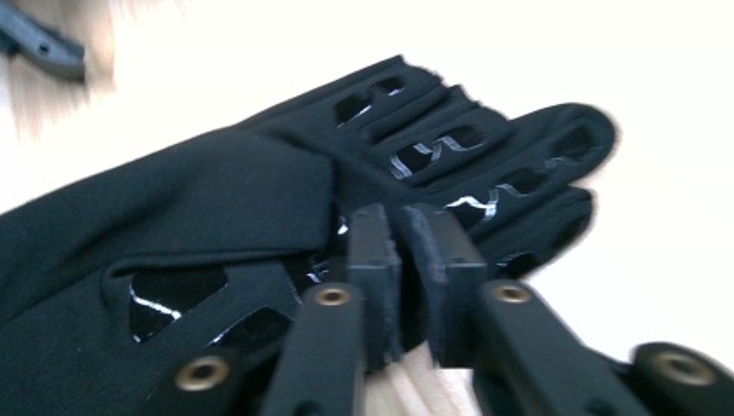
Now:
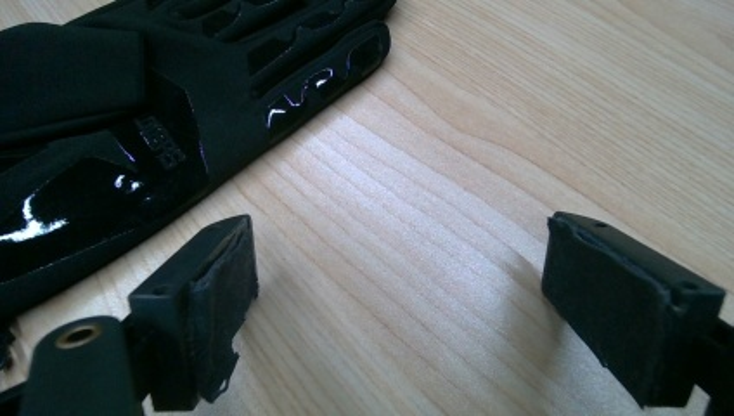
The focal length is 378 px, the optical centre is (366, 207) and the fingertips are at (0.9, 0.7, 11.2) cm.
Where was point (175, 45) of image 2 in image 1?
[363, 182]
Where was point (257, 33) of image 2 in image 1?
[446, 180]
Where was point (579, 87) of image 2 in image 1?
out of view
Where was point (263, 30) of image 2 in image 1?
[453, 176]
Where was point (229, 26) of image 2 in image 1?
[423, 170]
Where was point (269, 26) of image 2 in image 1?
[459, 172]
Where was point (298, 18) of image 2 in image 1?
[494, 168]
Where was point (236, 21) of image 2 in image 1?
[431, 165]
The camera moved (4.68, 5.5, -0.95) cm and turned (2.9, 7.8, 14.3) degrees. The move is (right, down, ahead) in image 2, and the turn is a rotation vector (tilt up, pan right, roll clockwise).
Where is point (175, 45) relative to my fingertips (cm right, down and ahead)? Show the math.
Same point in image 1: (363, 182)
Lens distortion: small
With the camera's turn undone = (363, 182) rotated by (-2.9, -7.8, -14.3) degrees = (308, 209)
Disparity in y = 209 − 45 = 164 px
Pixels from centre = 209 − 207 = 2 px
Depth = (focal length × move down − pixels from centre × move ahead) / disparity = (378 × 5.5 − 2 × (-0.95)) / 164 = (2079 − (-1.9)) / 164 = 2080.9 / 164 = 12.7 cm
Right of the camera = (x − centre x) × depth / focal length = (175 − 366) × 12.7 / 378 = -6.4 cm
Down from the camera = (y − centre y) × depth / focal length = (45 − 207) × 12.7 / 378 = -5.4 cm
From the fingertips = (right, down, depth) − fingertips = (-6.4, -5.4, 12.7) − (0.9, 0.7, 11.2) = (-7.3, -6.1, 1.5) cm
Between the fingers? no
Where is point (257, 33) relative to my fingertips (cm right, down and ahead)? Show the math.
Same point in image 1: (446, 180)
Lens distortion: small
With the camera's turn undone = (446, 180) rotated by (-2.9, -7.8, -14.3) degrees = (387, 187)
Disparity in y = 187 − 33 = 154 px
Pixels from centre = 187 − 207 = -20 px
Depth = (focal length × move down − pixels from centre × move ahead) / disparity = (378 × 5.5 − (-20) × (-0.95)) / 154 = (2079 − 19) / 154 = 2060 / 154 = 13.4 cm
Right of the camera = (x − centre x) × depth / focal length = (257 − 366) × 13.4 / 378 = -3.9 cm
Down from the camera = (y − centre y) × depth / focal length = (33 − 207) × 13.4 / 378 = -6.2 cm
From the fingertips = (right, down, depth) − fingertips = (-3.9, -6.2, 13.4) − (0.9, 0.7, 11.2) = (-4.8, -6.9, 2.2) cm
Between the fingers? no
